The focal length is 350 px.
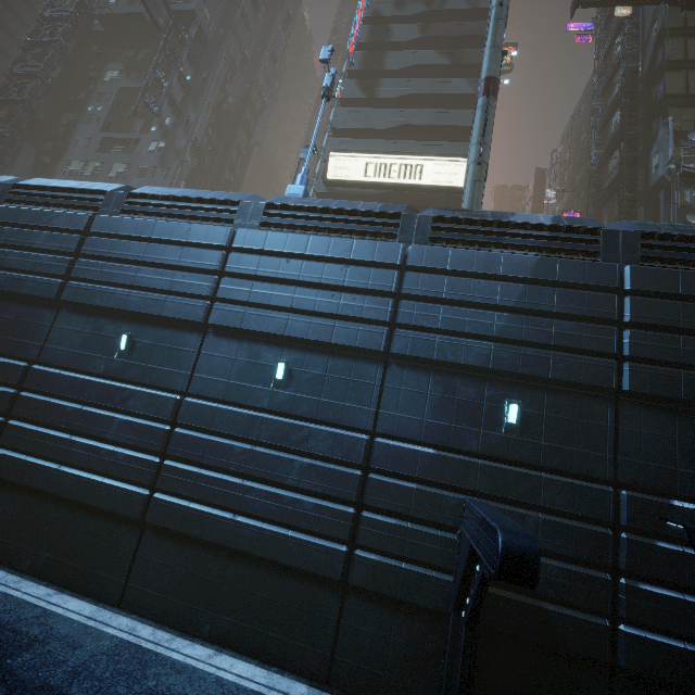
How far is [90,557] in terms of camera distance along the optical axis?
32.9 ft

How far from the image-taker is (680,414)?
8.64 m

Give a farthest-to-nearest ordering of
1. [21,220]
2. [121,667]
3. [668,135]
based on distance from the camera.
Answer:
[668,135], [21,220], [121,667]

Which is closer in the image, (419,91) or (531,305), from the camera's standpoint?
(531,305)

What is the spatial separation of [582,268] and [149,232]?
14.2m

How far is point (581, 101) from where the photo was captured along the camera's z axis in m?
38.5

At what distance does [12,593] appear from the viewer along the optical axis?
9281mm

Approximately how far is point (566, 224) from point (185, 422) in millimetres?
13168

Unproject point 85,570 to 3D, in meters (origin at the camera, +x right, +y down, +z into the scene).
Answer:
(-7.51, 6.39, 9.95)

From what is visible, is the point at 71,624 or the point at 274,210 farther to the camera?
the point at 274,210

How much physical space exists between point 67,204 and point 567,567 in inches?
823

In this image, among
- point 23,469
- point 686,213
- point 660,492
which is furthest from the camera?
point 686,213

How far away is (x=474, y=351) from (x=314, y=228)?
686 cm

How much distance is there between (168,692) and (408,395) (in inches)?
330

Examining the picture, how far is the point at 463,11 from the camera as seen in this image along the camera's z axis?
2892cm

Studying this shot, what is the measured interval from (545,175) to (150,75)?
4833 centimetres

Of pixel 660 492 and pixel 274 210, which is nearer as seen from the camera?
pixel 660 492

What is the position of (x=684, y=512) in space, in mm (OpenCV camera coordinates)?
(7694, 3754, 7930)

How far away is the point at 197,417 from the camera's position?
10.4 m

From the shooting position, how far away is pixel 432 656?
8.13m

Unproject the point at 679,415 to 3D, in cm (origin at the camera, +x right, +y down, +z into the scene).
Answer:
(825, 169, 864)

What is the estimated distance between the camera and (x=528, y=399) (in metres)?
9.30

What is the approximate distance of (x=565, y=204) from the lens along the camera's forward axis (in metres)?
38.4
